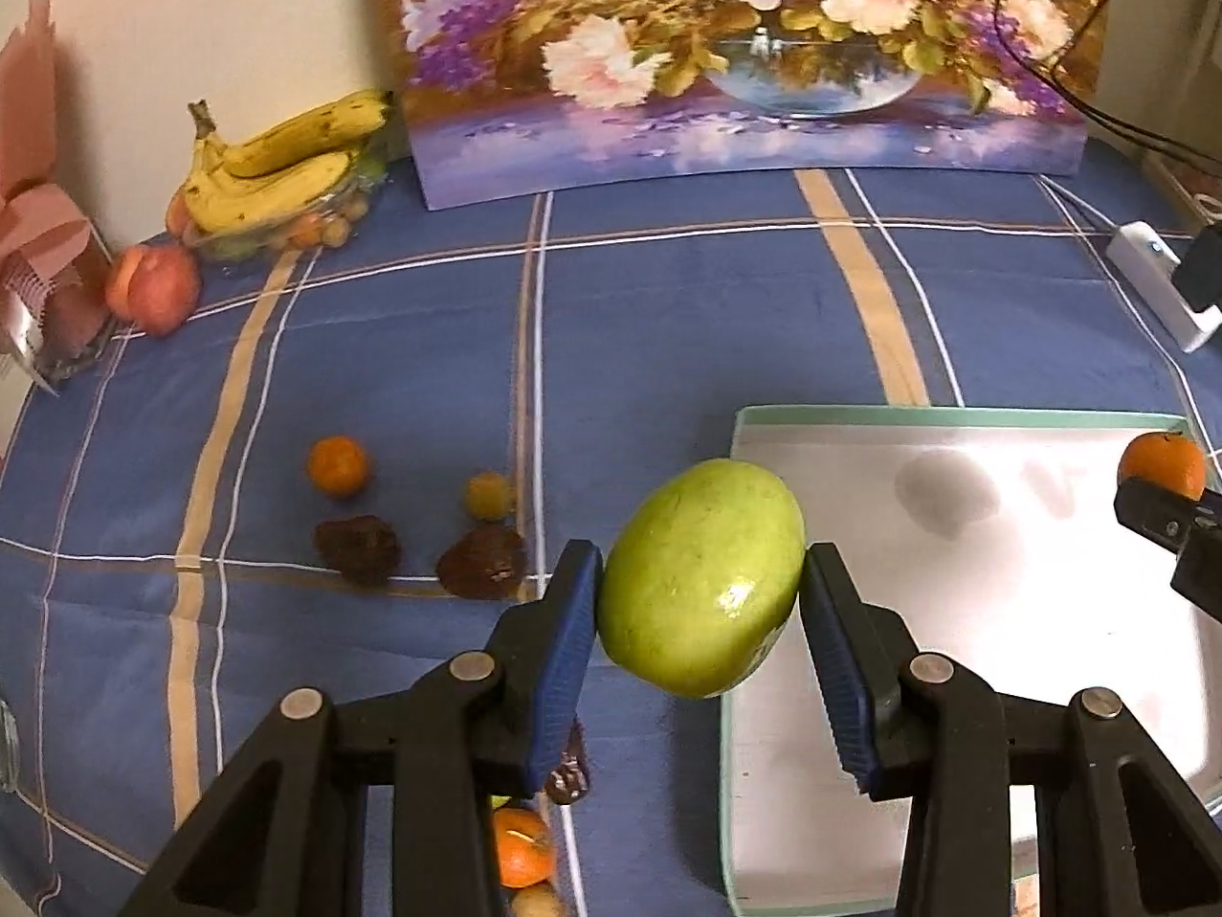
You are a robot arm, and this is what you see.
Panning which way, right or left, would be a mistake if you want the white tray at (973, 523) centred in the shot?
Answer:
left
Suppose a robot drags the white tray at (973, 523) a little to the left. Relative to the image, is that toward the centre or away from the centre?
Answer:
toward the centre
